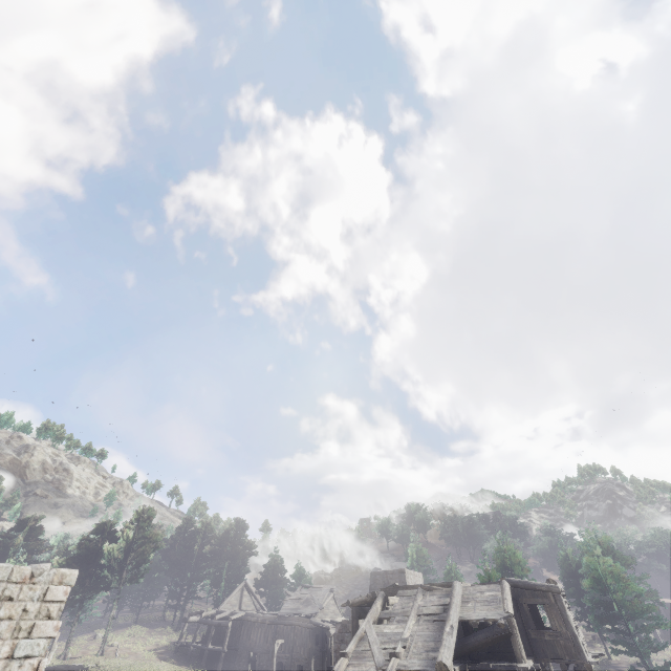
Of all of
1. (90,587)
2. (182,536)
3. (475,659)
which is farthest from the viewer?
(182,536)

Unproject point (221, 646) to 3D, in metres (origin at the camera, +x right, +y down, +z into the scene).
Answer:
(-12.91, 35.27, 38.06)

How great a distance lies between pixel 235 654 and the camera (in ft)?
125

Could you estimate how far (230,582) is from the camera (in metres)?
55.9

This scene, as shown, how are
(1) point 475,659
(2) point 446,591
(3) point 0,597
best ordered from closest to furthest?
1. (3) point 0,597
2. (1) point 475,659
3. (2) point 446,591

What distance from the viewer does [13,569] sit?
993 cm

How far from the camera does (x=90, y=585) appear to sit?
3616cm

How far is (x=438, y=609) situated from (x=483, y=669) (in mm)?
2699

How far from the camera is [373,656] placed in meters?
14.7

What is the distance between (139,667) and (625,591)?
37.3 metres

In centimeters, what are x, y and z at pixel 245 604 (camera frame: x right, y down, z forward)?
(-1249, 3747, 4675)

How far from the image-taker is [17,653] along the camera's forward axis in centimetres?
940

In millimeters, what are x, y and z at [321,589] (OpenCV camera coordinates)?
(-1763, 31662, 41781)

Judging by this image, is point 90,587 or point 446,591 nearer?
point 446,591

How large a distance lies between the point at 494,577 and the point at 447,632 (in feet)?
40.5

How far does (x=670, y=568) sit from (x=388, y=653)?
289 ft

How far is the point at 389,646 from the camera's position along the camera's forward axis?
15.2 m

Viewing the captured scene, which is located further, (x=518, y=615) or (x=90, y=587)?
(x=90, y=587)

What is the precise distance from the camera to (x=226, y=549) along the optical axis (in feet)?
194

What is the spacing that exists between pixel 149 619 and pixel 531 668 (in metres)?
71.1

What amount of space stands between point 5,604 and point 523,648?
67.5 feet

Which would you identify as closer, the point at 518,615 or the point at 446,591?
the point at 518,615

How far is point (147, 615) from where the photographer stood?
196 ft
